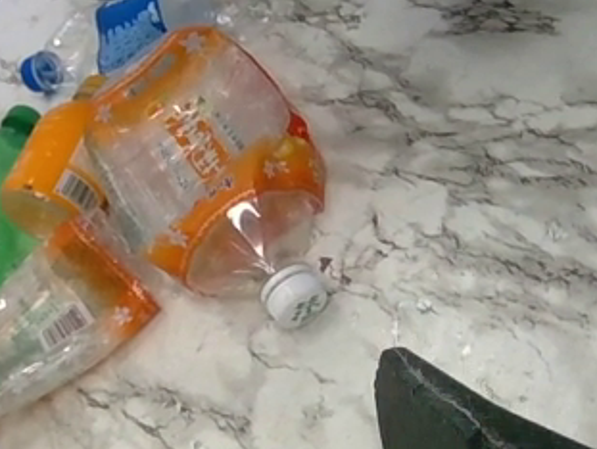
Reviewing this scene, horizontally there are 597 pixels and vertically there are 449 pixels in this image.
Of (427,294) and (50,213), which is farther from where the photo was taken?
(50,213)

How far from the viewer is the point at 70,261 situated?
1.454 ft

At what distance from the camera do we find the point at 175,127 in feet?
1.458

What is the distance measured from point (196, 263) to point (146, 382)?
0.082m

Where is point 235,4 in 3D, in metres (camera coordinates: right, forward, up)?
(-0.047, 0.553, 0.159)

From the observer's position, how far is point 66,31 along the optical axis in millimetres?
642

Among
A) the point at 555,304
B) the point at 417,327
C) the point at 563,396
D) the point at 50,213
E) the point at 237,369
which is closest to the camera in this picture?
the point at 563,396

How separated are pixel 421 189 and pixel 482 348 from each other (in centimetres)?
9.5

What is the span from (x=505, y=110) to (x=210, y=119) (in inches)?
6.29

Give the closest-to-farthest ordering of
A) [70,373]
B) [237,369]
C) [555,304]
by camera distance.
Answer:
[555,304] < [237,369] < [70,373]

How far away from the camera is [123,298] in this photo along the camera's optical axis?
0.434 meters

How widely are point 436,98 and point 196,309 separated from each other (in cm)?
17.9

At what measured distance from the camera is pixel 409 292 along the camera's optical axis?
37.9cm

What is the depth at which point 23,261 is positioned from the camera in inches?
17.99

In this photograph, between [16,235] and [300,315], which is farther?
[16,235]

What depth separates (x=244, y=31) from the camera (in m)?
0.534

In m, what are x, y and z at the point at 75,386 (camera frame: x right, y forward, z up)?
(-0.137, 0.445, -0.100)

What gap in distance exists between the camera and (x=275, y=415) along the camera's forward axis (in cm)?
37.7

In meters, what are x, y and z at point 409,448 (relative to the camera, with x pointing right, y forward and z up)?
(0.018, 0.123, -0.036)

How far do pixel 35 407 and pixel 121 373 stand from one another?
2.65 inches

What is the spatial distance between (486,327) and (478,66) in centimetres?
15.3

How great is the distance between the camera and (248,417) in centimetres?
38.3
